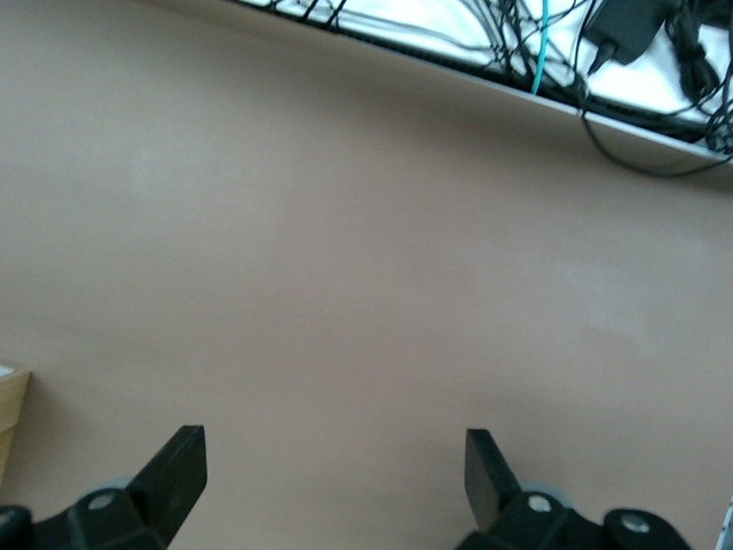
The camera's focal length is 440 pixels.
1. Compute the depth of the surface at (550, 72) in camera coordinates.
a. 15.3in
b. 24.2in
b
2. Length of the straight line joining the surface at (18, 202) and the surface at (550, 72)?
a. 49.2in
b. 82.6in
c. 29.3in
c
3. I want to know how far the surface at (541, 410) is from the surface at (306, 309).
a. 29.3in
b. 59.9in
c. 14.4in
d. 122.5in
c
